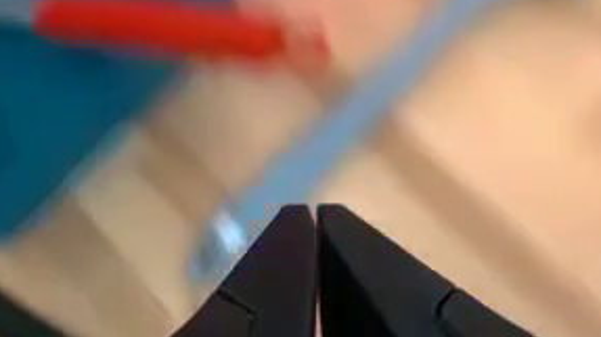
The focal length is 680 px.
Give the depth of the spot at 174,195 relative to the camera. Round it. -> 31 centimetres
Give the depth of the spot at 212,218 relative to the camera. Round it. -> 30 centimetres
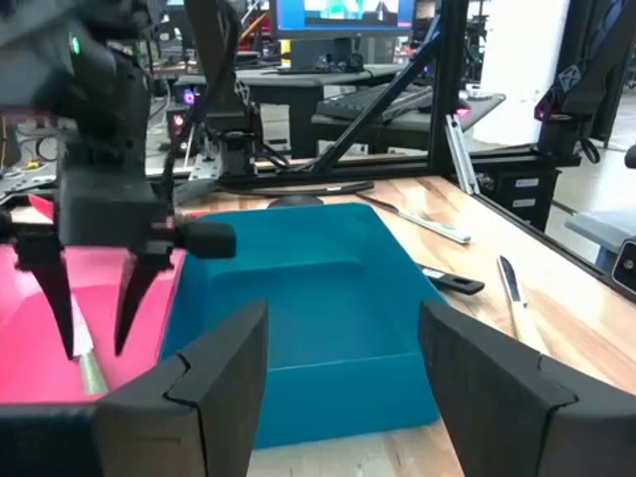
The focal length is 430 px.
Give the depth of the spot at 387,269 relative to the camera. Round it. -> 43 centimetres
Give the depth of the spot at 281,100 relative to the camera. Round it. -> 127 centimetres
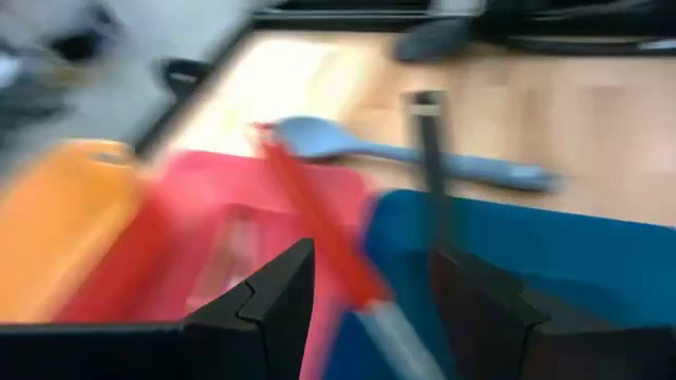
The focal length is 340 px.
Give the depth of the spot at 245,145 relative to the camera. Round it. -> 38 centimetres
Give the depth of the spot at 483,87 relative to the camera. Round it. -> 36 centimetres
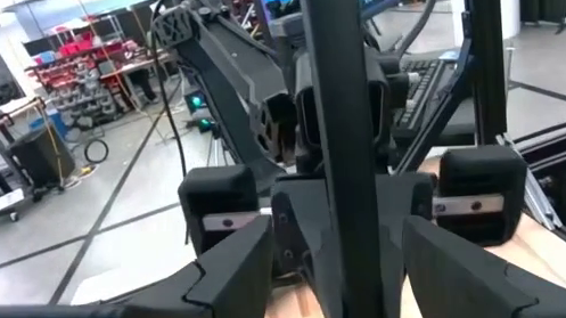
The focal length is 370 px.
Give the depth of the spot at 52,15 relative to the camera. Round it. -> 475 centimetres
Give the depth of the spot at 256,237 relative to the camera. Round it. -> 9 centimetres
